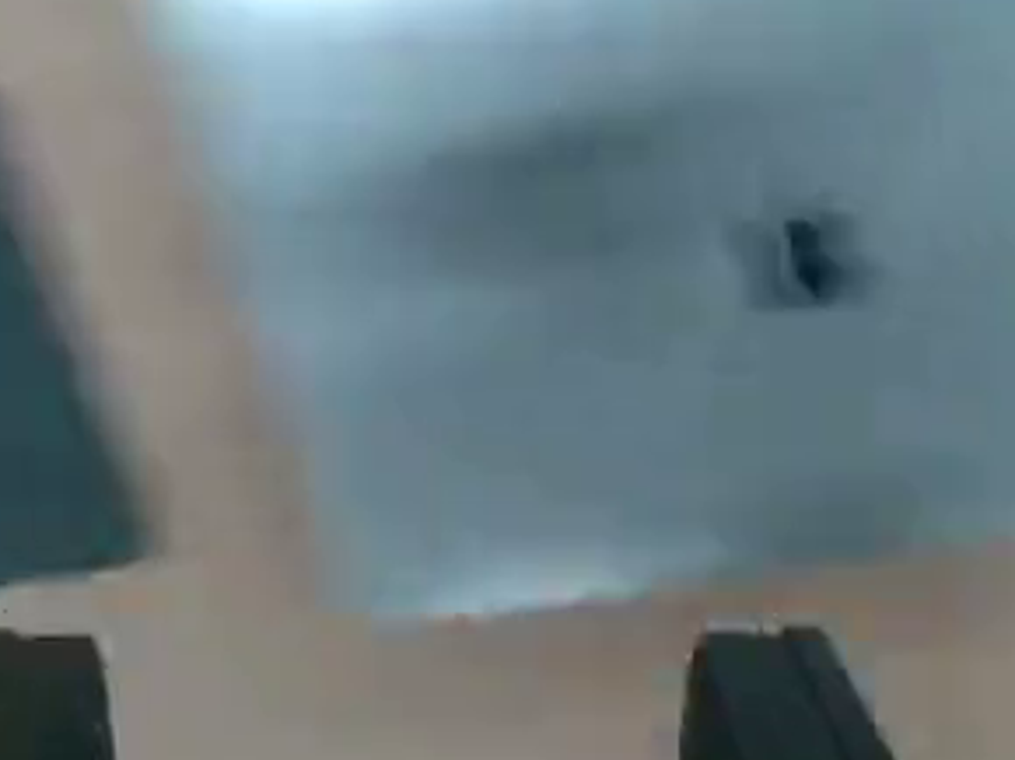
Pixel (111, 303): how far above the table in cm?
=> 0.0
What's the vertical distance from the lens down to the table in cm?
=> 35.5
